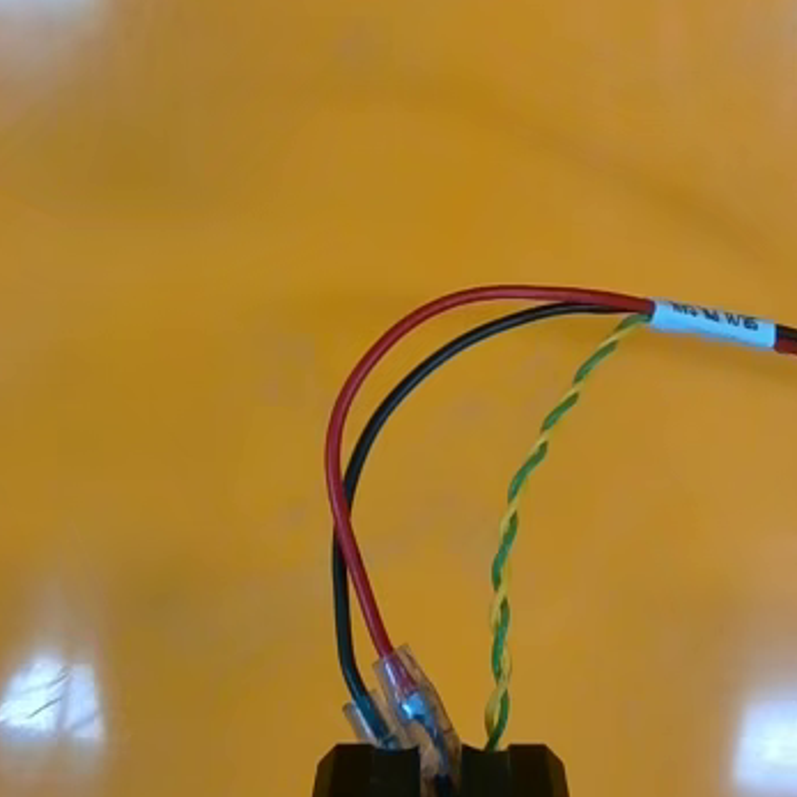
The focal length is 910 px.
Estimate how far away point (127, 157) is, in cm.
16.5
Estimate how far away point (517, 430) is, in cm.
17.6
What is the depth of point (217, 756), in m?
0.193
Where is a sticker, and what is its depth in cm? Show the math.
Pixel: (662, 315)
Endpoints: (654, 314), (774, 335)
Apparent size = √((774 − 654)² + (335 − 314)²) = 122 px
Real size ≈ 2.3 cm
Depth = focal length × real size / apparent size = 910 × 2.3 / 122 = 17.2 cm
